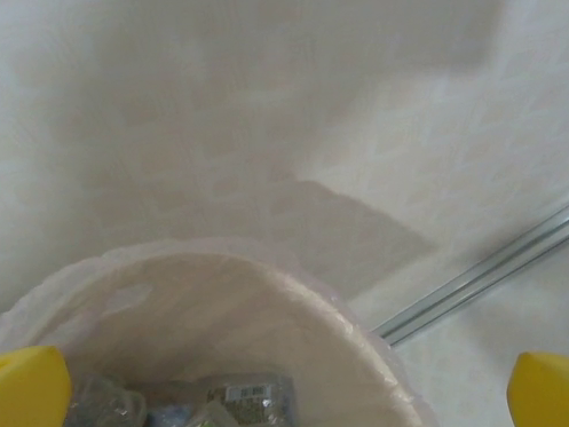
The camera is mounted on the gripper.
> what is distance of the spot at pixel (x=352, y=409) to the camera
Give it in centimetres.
31.0
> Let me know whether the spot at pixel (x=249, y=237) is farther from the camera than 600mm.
no
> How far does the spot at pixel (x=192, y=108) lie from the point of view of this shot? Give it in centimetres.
30.5
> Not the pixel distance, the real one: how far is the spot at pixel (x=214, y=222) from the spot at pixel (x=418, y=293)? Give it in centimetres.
39.1
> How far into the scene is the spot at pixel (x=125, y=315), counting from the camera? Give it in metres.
0.254
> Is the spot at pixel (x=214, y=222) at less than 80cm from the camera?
yes
